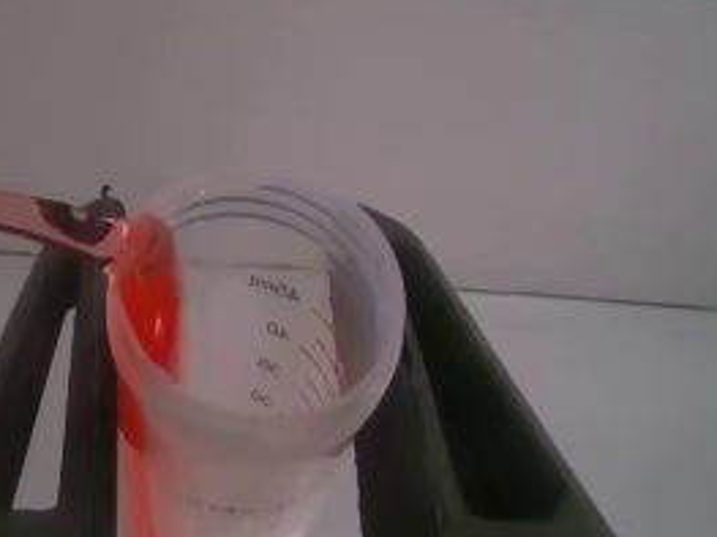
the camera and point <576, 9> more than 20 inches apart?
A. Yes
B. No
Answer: A. Yes
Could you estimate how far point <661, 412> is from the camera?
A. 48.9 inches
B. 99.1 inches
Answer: A. 48.9 inches
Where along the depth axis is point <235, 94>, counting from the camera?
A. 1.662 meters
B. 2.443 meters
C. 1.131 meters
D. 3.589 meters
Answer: C. 1.131 meters
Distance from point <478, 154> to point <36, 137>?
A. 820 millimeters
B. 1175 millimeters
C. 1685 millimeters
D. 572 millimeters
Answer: D. 572 millimeters
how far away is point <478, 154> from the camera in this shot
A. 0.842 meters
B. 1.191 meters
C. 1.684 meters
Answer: B. 1.191 meters
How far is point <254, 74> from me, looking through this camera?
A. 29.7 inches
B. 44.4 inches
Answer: B. 44.4 inches
